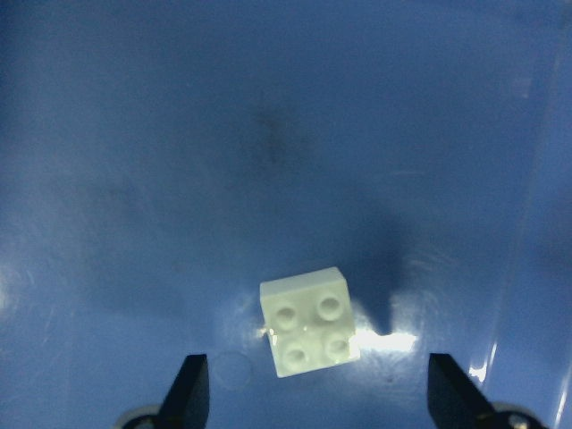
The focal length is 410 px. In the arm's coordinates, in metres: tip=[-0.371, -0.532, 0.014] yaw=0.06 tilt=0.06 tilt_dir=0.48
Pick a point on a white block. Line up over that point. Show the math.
White block: at (311, 322)
Where the gripper would land: (320, 364)
Offset right in the image ~ -0.004 m
Offset up in the image ~ 0.018 m
Image right, in the arm's axes = (cos(yaw), sin(yaw)) = (cos(0.06), sin(0.06)) = (0.998, 0.060)
Image up, in the arm's axes = (-sin(yaw), cos(yaw)) = (-0.060, 0.998)
Move = offset right * image right + offset up * image up = -0.004 * (0.998, 0.060) + 0.018 * (-0.060, 0.998) = (-0.005, 0.018) m
Goal = tip + move = (-0.371, -0.532) + (-0.005, 0.018) = (-0.376, -0.514) m
Length of the move = sqrt((-0.005)**2 + 0.018**2) = 0.019 m
Lined up before moving (within 0.02 m)? 0.019 < 0.02, so yes
